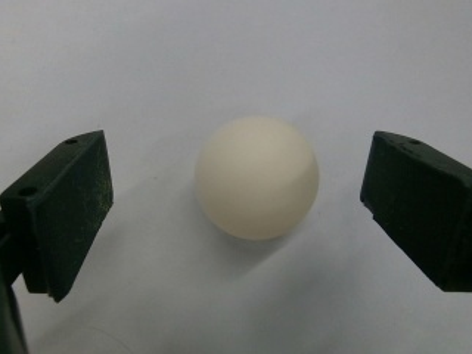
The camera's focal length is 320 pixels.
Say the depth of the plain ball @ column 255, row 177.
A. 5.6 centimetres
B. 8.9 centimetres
B. 8.9 centimetres
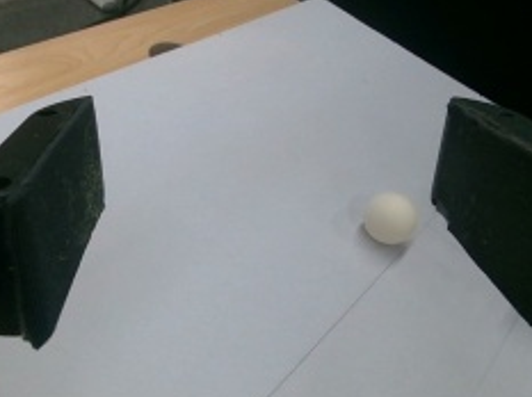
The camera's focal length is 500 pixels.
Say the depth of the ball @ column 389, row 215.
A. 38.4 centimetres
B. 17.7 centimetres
A. 38.4 centimetres
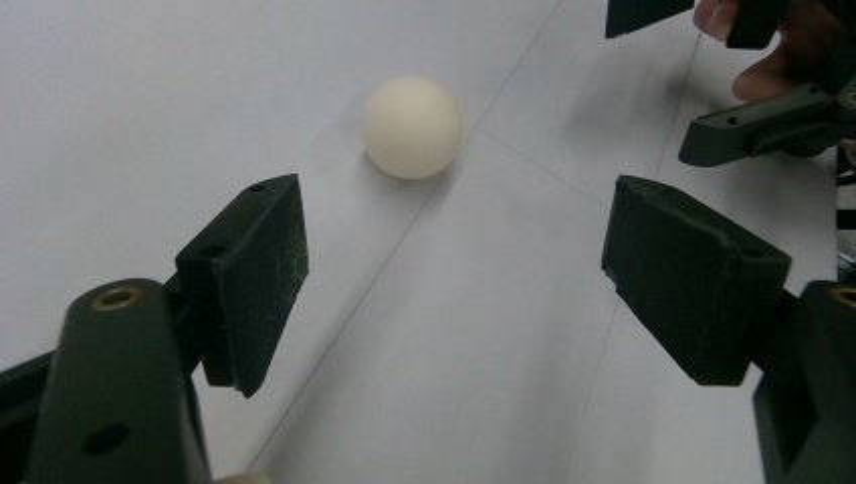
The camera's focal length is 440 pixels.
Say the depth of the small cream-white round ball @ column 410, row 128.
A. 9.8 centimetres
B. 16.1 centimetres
B. 16.1 centimetres
